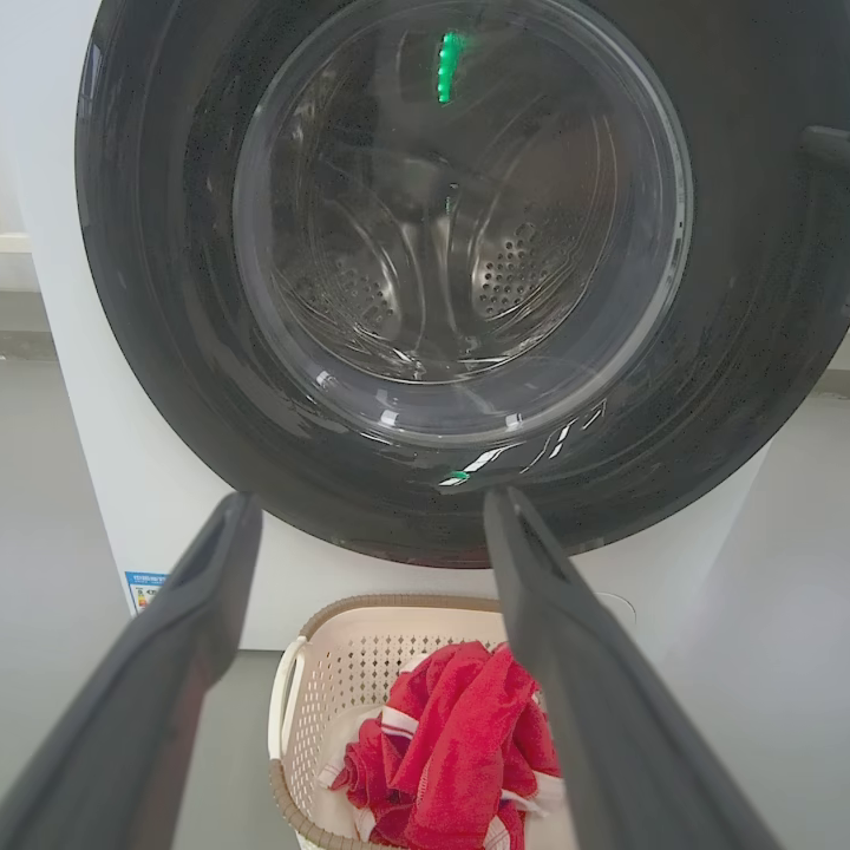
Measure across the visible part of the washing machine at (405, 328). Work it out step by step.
Real size ≈ 54.8 cm
Edge pixels: (52, 328), (847, 328)
Size in the image = 847 − 52 = 795 px
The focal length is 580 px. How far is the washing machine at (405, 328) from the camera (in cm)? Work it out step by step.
Depth = focal length × real size / size in the image = 580 × 54.8 / 795 = 40.0 cm
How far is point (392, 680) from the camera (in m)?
0.567
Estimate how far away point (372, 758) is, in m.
0.459
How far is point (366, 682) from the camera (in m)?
0.559
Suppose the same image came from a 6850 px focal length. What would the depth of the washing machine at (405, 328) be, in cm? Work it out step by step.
Depth = focal length × real size / size in the image = 6850 × 54.8 / 795 = 472.2 cm
